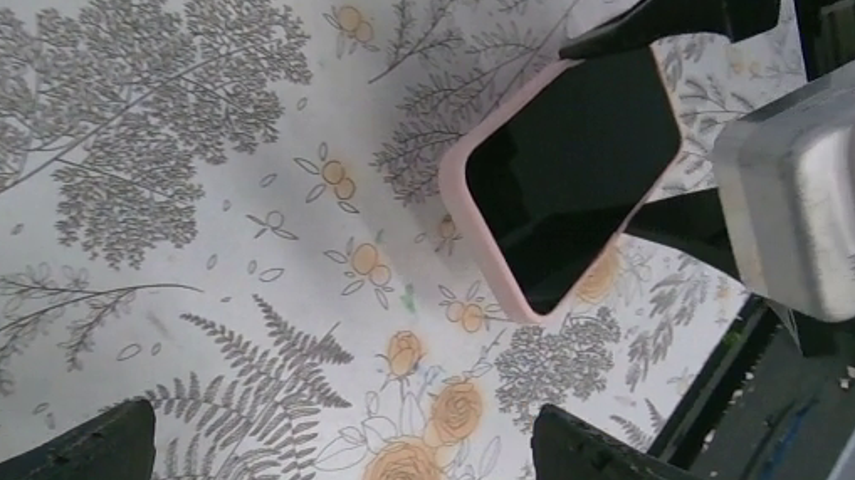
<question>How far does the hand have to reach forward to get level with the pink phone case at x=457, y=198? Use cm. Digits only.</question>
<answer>10.1</answer>
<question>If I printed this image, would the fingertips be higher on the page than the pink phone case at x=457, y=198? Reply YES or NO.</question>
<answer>NO</answer>
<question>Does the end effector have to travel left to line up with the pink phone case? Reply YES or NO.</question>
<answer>NO</answer>
